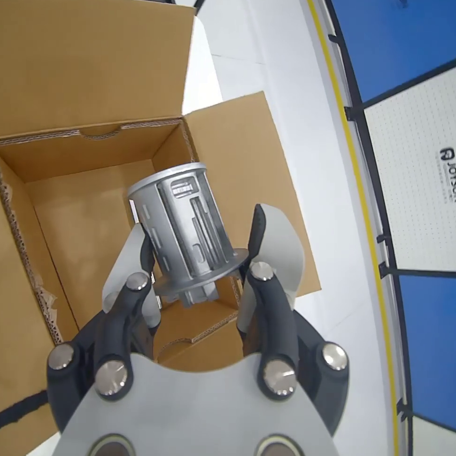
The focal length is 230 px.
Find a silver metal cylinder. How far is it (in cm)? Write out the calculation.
Location: (181, 219)
Opposite edges: (171, 167), (210, 299)
Apparent size = √((210 − 171)² + (299 − 167)²) = 138 px
Actual size ≈ 6.4 cm
Depth = focal length × actual size ÷ apparent size = 230 × 6.4 ÷ 138 = 10.7 cm
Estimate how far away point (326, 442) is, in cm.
4.7
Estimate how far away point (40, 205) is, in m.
0.353
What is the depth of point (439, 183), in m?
1.596
